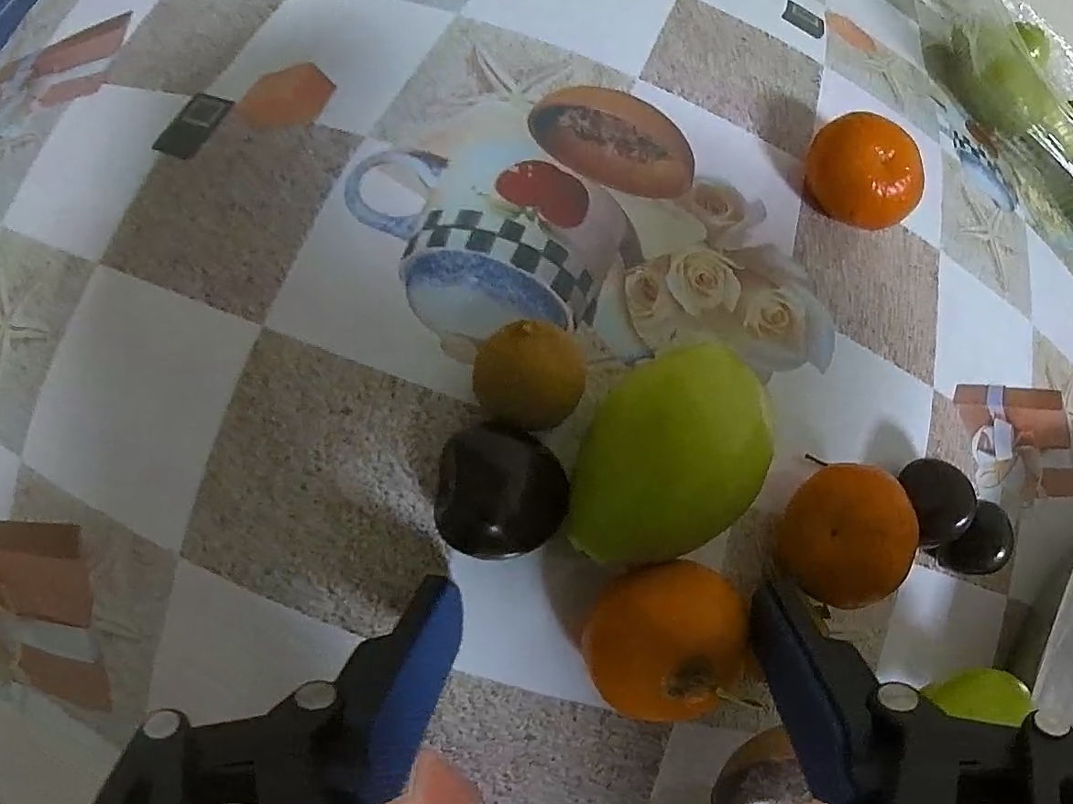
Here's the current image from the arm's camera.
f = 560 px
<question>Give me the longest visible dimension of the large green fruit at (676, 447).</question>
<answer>5.3 centimetres</answer>
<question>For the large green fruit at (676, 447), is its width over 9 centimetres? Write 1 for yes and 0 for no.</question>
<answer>0</answer>
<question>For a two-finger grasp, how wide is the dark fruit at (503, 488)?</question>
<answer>2.7 centimetres</answer>
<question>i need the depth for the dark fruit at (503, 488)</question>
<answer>11.1 centimetres</answer>
